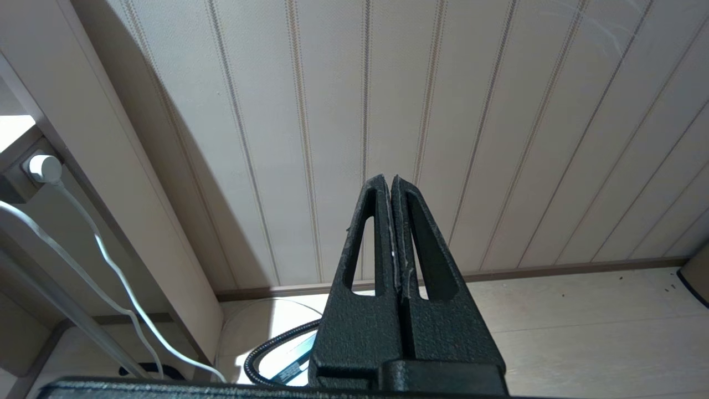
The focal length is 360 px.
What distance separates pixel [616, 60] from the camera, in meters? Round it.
about 0.70 meters
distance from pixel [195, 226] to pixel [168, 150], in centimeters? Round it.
about 25 centimeters
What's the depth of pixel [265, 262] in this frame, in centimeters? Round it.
about 113 centimeters
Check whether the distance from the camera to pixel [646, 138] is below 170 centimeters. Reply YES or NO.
YES
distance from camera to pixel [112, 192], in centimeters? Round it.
about 62 centimeters
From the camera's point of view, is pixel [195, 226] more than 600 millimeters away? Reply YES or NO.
YES
